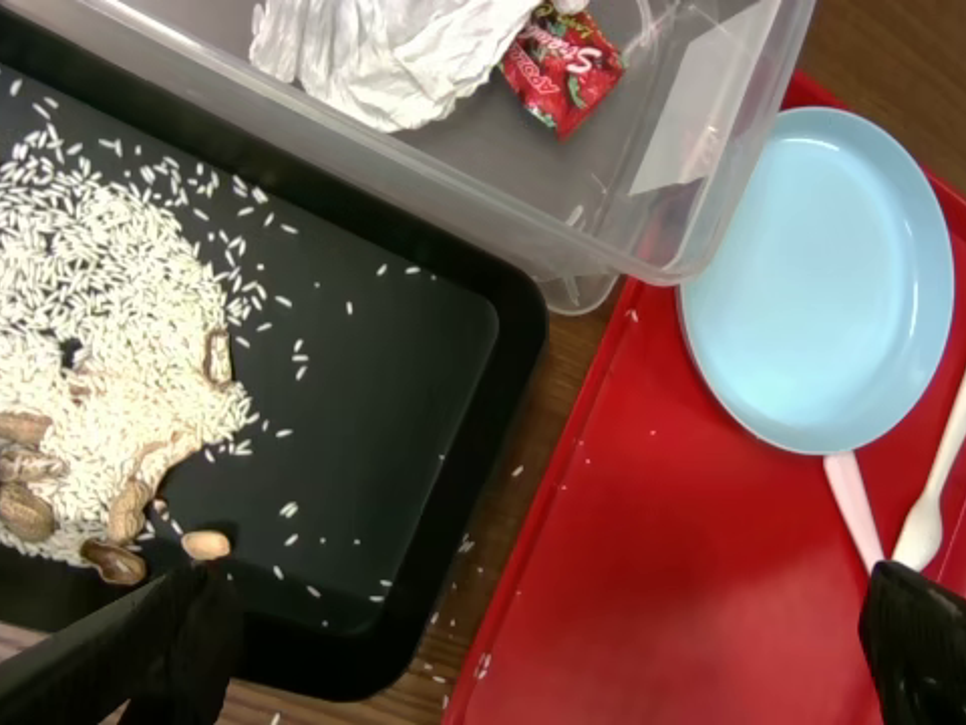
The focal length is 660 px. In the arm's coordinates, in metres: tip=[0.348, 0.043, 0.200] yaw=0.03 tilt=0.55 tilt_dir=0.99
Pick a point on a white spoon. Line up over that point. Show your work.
White spoon: pixel (922, 526)
Spot straight below the gripper: (394, 432)
Error right in the image ≈ 0.314 m
Error up in the image ≈ -0.065 m
Image right, in the arm's axes = (cos(yaw), sin(yaw)) = (cos(0.03), sin(0.03)) = (1.000, 0.030)
Image up, in the arm's axes = (-sin(yaw), cos(yaw)) = (-0.030, 1.000)
Move = error right × image right + error up × image up = 0.314 × (1.000, 0.030) + (-0.065) × (-0.030, 1.000) = (0.316, -0.056) m
Target = tip + move = (0.348, 0.043) + (0.316, -0.056) = (0.664, -0.013) m
Distance to move = √(0.316² + (-0.056)²) = 0.321 m
Lined up before the move (within 0.02 m)? 0.321 ≥ 0.02, so no
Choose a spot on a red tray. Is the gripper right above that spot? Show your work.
Red tray: pixel (673, 615)
Spot straight below the gripper: (394, 432)
Error right in the image ≈ 0.146 m
Error up in the image ≈ -0.101 m
Image right, in the arm's axes = (cos(yaw), sin(yaw)) = (cos(0.03), sin(0.03)) = (1.000, 0.030)
Image up, in the arm's axes = (-sin(yaw), cos(yaw)) = (-0.030, 1.000)
Move = error right × image right + error up × image up = 0.146 × (1.000, 0.030) + (-0.101) × (-0.030, 1.000) = (0.149, -0.097) m
Target = tip + move = (0.348, 0.043) + (0.149, -0.097) = (0.497, -0.054) m
Distance to move = √(0.149² + (-0.097)²) = 0.178 m
Lined up (within 0.02 m)? 0.178 ≥ 0.02, so no
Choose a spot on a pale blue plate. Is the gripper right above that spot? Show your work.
Pale blue plate: pixel (816, 305)
Spot straight below the gripper: (394, 432)
Error right in the image ≈ 0.232 m
Error up in the image ≈ 0.066 m
Image right, in the arm's axes = (cos(yaw), sin(yaw)) = (cos(0.03), sin(0.03)) = (1.000, 0.030)
Image up, in the arm's axes = (-sin(yaw), cos(yaw)) = (-0.030, 1.000)
Move = error right × image right + error up × image up = 0.232 × (1.000, 0.030) + 0.066 × (-0.030, 1.000) = (0.230, 0.073) m
Target = tip + move = (0.348, 0.043) + (0.230, 0.073) = (0.578, 0.116) m
Distance to move = √(0.230² + 0.073²) = 0.241 m
Lined up (within 0.02 m)? 0.241 ≥ 0.02, so no
